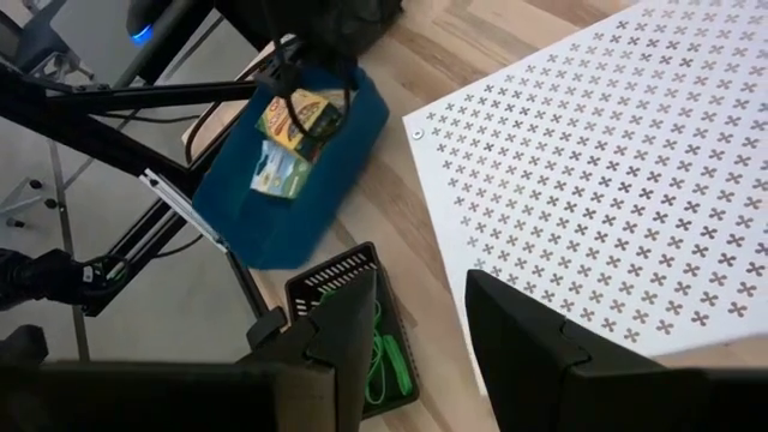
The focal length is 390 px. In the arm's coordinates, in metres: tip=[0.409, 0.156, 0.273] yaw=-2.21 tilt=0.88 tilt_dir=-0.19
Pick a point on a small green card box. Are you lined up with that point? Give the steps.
Small green card box: pixel (277, 167)
Going straight down, the gripper lands at: (517, 338)
Error right in the picture ≈ -0.294 m
Error up in the picture ≈ 0.241 m
Picture right, in the arm's axes = (cos(yaw), sin(yaw)) = (cos(-2.21), sin(-2.21)) = (-0.597, -0.803)
Picture up, in the arm's axes = (-sin(yaw), cos(yaw)) = (0.803, -0.597)
Move = error right * picture right + error up * picture up = -0.294 * (-0.597, -0.803) + 0.241 * (0.803, -0.597) = (0.369, 0.092) m
Goal = tip + move = (0.409, 0.156) + (0.369, 0.092) = (0.778, 0.248) m
Distance to move = sqrt(0.369^2 + 0.092^2) = 0.380 m
Lined up (within 0.02 m)? 0.380 >= 0.02, so no
